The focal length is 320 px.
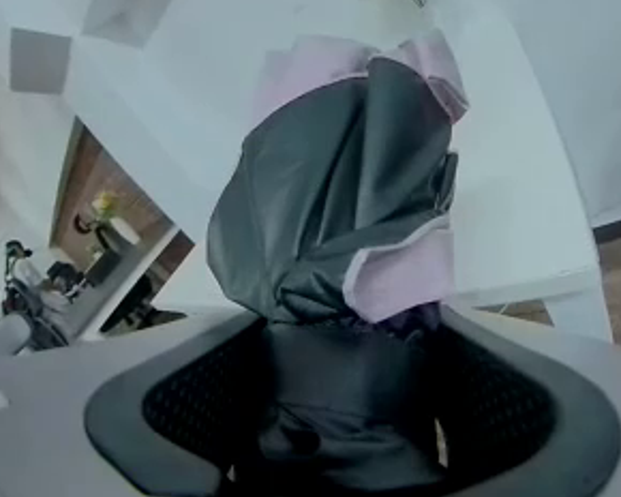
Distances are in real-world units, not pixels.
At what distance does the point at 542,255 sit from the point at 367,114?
16.6cm

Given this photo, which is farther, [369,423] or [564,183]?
[564,183]

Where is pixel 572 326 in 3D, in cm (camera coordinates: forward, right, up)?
(25.2, 23.6, -8.7)

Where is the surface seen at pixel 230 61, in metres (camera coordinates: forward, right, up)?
(0.821, -0.249, 0.529)

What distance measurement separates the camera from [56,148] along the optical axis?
1644mm

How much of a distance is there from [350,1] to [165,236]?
1.412 metres

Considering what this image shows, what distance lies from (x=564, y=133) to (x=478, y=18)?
34.0cm

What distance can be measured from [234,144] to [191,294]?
69.0 cm

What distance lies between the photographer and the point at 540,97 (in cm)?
26.7

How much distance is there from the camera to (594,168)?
603 mm

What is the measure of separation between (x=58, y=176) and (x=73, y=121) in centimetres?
96.8

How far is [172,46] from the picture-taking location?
86.8 cm

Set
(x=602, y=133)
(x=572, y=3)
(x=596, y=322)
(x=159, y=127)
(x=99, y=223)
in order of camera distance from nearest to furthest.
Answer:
(x=596, y=322) < (x=572, y=3) < (x=602, y=133) < (x=159, y=127) < (x=99, y=223)

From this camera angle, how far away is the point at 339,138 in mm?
95

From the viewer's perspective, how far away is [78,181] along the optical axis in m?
2.190

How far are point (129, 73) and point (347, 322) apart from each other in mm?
1160

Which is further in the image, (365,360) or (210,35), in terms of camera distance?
(210,35)

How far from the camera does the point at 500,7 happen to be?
1.434 ft

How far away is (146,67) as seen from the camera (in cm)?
92.9

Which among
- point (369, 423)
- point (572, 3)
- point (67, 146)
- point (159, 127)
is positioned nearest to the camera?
point (369, 423)

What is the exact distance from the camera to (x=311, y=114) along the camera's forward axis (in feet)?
0.317

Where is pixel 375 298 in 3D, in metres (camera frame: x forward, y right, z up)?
(0.093, 0.018, -0.015)

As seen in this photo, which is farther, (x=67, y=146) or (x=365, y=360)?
(x=67, y=146)
